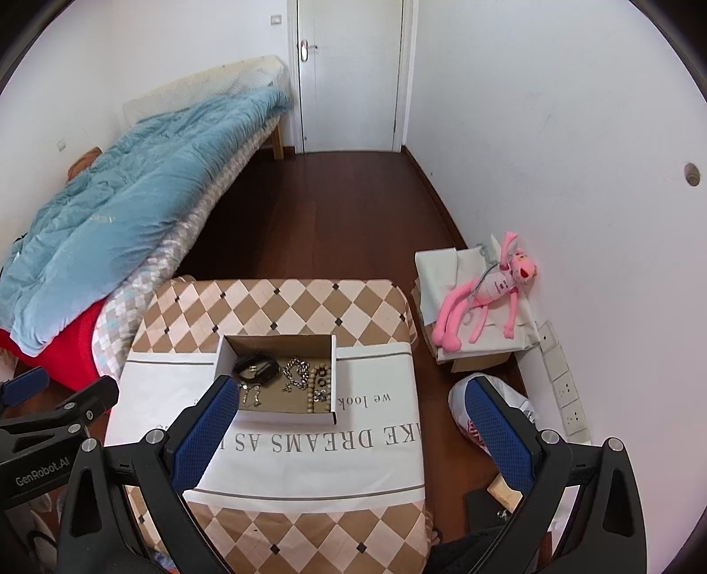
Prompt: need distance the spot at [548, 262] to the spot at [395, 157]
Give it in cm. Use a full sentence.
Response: Between the spot at [548, 262] and the spot at [395, 157], the distance is 185.8 centimetres.

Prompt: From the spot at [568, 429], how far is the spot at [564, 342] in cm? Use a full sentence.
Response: From the spot at [568, 429] to the spot at [564, 342] it is 25.6 centimetres.

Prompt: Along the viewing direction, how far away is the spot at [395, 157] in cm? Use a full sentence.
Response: The estimated depth of the spot at [395, 157] from the camera is 211.8 centimetres.

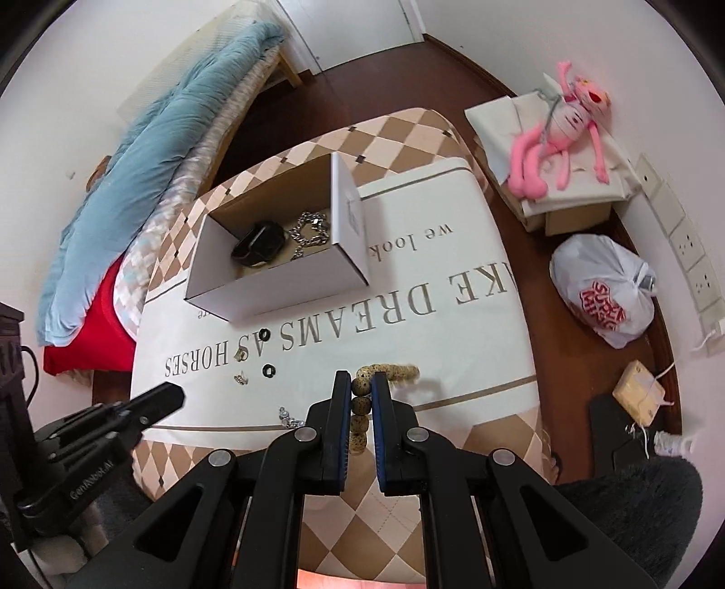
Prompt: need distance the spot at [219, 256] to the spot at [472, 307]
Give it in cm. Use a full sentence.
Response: Between the spot at [219, 256] and the spot at [472, 307], the distance is 28.5 centimetres.

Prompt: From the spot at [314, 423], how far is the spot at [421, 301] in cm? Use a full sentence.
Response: From the spot at [314, 423] to the spot at [421, 301] it is 16.5 centimetres.

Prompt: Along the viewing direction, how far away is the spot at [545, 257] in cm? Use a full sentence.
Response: The estimated depth of the spot at [545, 257] from the camera is 62.3 centimetres.

